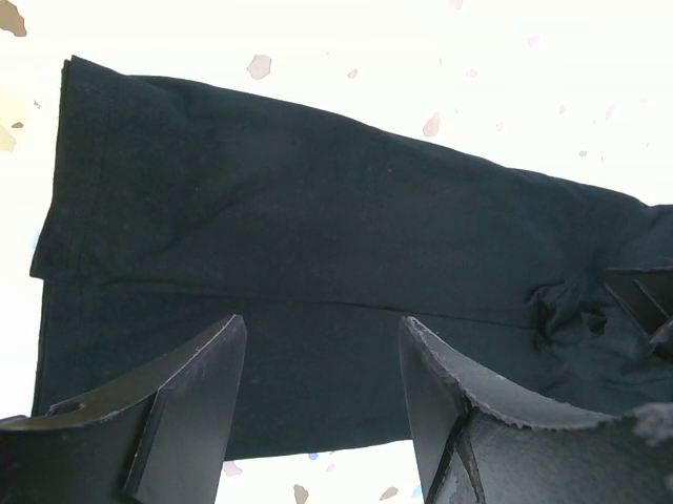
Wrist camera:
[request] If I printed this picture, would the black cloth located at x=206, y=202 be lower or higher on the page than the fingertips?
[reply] higher
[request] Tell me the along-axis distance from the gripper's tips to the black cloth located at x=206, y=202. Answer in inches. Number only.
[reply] 4.3
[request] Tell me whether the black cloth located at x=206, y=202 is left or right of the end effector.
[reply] left
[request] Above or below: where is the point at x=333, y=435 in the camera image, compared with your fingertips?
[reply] below
